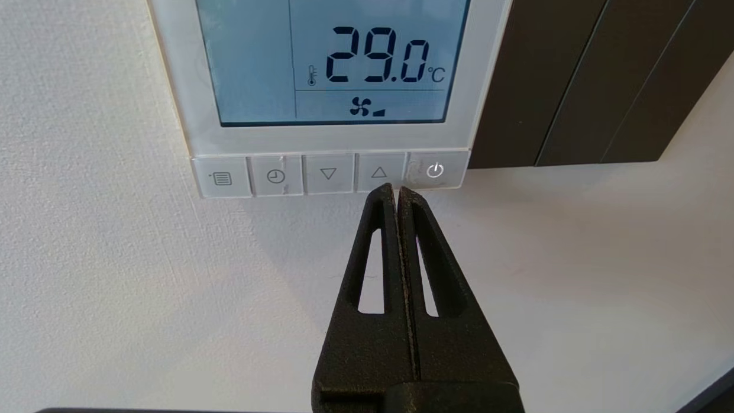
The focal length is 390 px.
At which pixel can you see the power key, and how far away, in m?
[435, 170], 0.122 m

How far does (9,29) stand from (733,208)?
293 millimetres

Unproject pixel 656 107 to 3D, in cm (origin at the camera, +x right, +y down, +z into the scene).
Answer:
(10.0, -3.4, 13.3)

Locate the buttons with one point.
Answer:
(328, 174)

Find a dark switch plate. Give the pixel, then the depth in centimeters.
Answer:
(577, 76), 11.8 centimeters

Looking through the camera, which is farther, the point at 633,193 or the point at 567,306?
the point at 567,306

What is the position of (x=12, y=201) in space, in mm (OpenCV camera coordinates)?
(-118, -2, 125)

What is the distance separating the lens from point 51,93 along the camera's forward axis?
10.7 cm

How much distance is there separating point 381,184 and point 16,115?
0.356ft

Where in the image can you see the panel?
(331, 76)

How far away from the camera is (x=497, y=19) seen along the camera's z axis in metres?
0.097

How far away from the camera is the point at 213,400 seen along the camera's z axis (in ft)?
0.730

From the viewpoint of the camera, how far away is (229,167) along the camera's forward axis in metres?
0.110

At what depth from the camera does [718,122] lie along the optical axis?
15.4 centimetres

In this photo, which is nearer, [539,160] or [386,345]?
[386,345]

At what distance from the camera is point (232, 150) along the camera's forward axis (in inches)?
4.20

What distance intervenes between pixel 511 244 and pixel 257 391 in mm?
168

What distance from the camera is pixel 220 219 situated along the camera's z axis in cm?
14.5

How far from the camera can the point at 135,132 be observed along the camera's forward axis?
4.67 inches

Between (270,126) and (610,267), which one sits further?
(610,267)
